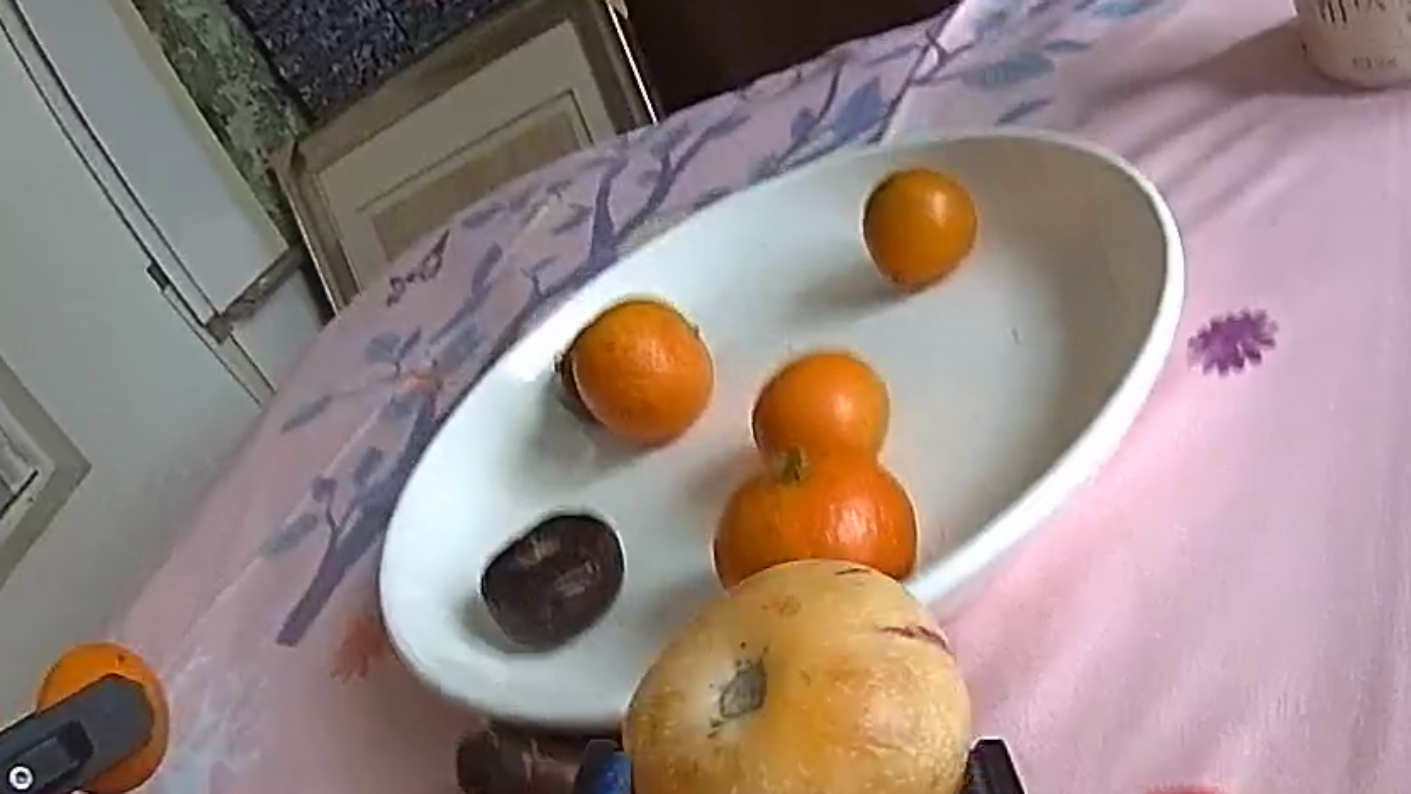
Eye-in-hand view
Dragging both straight at the camera, does the dark brown fruit at 553,579 reach it before the pale yellow round fruit at 797,740? Answer: no
Suppose a camera move to centre the white oval plate at 1025,365 is too large. Which side of centre will the white oval plate at 1025,365 end up on, right or left? Answer: left
